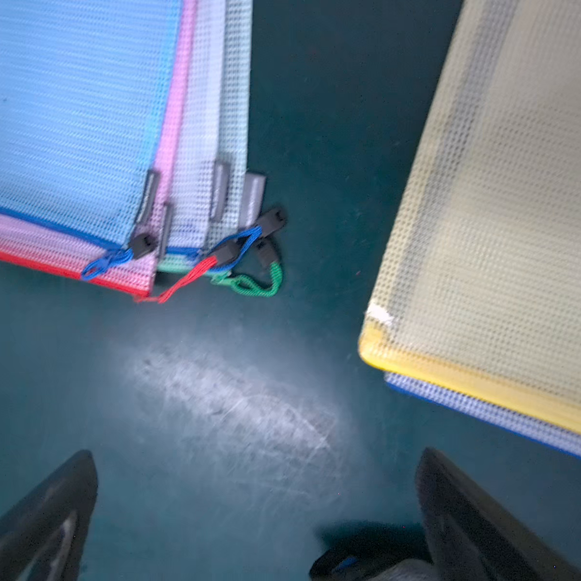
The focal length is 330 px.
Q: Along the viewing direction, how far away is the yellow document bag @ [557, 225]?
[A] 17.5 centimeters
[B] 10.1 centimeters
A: A
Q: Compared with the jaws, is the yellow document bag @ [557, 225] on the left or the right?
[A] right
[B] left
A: A
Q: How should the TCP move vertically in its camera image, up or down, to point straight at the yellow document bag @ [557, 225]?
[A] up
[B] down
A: A
